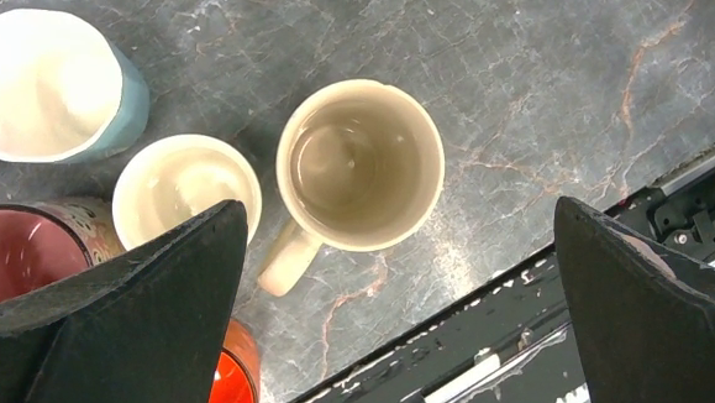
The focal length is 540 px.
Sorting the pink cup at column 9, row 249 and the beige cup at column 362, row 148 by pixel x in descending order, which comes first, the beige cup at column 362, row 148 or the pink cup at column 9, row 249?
the beige cup
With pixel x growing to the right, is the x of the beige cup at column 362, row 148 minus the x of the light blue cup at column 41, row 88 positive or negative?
positive
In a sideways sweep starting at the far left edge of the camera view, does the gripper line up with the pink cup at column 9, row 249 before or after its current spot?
before
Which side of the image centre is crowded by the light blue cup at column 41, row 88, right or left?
left
